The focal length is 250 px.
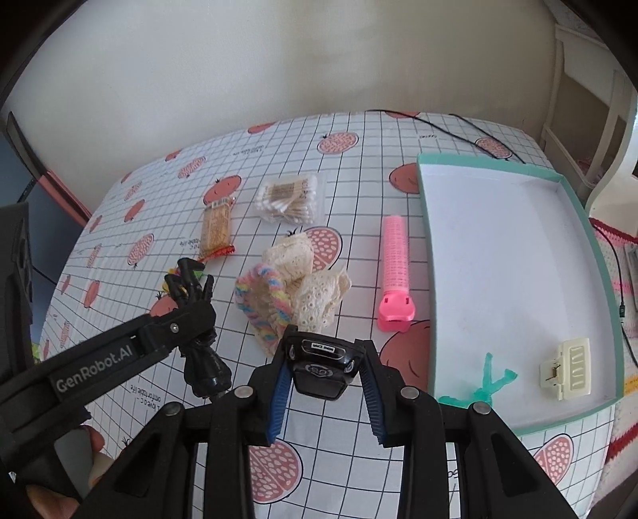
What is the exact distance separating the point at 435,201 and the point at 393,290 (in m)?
0.134

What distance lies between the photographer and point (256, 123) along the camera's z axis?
20.25 inches

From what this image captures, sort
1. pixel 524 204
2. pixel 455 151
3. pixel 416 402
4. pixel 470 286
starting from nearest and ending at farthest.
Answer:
pixel 416 402, pixel 470 286, pixel 524 204, pixel 455 151

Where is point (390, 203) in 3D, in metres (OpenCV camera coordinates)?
(0.077, -0.090, 0.265)

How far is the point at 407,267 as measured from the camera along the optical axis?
0.198m

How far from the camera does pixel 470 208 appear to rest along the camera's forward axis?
9.16 inches

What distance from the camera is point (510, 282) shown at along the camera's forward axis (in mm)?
186

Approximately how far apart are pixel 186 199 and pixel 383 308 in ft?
1.283

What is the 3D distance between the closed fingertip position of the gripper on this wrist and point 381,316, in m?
0.064

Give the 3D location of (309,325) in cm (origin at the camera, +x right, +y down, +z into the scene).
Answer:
(-0.9, 2.9, 15.9)

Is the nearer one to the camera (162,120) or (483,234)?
(483,234)

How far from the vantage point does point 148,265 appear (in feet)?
1.046

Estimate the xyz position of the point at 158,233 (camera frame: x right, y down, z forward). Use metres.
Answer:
(-0.285, -0.084, 0.351)

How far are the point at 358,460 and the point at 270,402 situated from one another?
0.135 meters

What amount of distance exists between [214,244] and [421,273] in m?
0.226

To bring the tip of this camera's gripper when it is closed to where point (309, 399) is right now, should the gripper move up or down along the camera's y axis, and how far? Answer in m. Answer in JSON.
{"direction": "down", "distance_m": 0.061}

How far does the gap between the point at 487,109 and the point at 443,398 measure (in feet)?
1.864

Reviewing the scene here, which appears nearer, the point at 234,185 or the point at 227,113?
the point at 234,185

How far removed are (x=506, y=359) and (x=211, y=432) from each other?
0.704ft

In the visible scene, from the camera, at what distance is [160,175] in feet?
1.584

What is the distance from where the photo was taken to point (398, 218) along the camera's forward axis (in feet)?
0.729

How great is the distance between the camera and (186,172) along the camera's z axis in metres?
0.437

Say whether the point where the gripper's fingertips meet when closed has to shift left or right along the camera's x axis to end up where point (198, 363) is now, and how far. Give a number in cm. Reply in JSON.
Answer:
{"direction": "left", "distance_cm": 8.2}

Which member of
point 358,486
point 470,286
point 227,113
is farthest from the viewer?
point 227,113

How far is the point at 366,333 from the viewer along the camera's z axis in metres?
0.203

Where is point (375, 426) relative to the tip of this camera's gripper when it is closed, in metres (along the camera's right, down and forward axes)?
(0.018, 0.015, -0.054)

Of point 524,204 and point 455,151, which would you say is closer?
point 524,204
